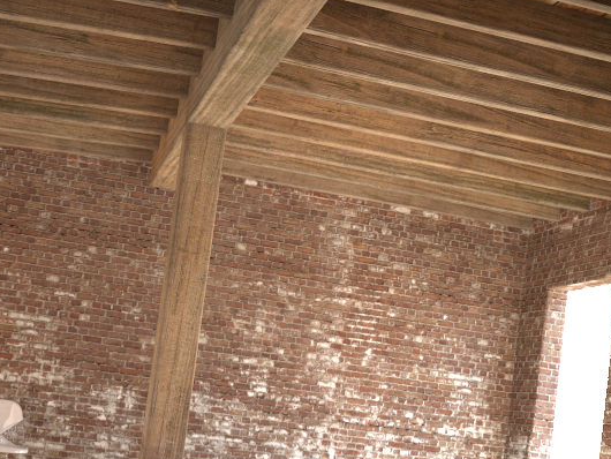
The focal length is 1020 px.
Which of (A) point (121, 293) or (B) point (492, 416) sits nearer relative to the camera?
(A) point (121, 293)

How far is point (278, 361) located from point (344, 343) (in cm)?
72

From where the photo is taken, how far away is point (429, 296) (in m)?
10.8

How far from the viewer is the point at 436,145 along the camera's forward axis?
845 centimetres

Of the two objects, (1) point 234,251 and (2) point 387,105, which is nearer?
(2) point 387,105

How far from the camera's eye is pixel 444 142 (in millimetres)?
8413

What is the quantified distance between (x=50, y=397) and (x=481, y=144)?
463 cm

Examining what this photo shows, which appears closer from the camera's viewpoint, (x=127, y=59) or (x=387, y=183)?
(x=127, y=59)

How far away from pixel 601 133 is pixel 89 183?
4.81m

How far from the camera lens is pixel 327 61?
697 cm

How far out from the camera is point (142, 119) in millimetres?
8981

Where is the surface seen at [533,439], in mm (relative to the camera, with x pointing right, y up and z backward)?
(2337, -2142, -10223)

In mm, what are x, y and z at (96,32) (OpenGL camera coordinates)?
(-1337, 1237, -6662)

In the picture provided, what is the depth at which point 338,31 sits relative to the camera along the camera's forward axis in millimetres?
6383

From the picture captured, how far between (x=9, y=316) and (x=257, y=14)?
17.1ft

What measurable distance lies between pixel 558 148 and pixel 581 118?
1269 millimetres

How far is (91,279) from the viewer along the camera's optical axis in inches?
388

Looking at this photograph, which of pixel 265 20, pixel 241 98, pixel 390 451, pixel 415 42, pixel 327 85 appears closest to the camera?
pixel 265 20

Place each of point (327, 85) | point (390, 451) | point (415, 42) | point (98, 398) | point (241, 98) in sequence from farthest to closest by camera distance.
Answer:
point (390, 451) → point (98, 398) → point (327, 85) → point (241, 98) → point (415, 42)

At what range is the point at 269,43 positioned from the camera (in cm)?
588

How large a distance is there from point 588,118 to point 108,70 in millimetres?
3527

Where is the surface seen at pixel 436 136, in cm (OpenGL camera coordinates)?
(106, 74, -840)

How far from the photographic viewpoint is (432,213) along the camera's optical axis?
10.9m
